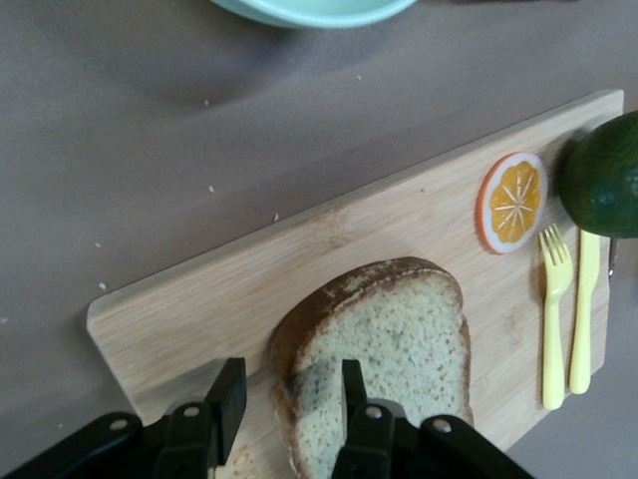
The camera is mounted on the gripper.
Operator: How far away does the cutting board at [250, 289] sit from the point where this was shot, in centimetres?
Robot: Approx. 15.8 cm.
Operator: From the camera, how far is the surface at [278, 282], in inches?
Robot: Approx. 6.4 in.
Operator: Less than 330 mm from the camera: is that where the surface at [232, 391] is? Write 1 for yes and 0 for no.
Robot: 1
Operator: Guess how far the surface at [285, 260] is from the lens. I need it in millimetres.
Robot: Approx. 163 mm.
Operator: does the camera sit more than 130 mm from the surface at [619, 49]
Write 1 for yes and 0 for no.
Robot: 1
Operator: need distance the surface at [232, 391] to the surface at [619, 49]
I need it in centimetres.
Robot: Approx. 32.4 cm.
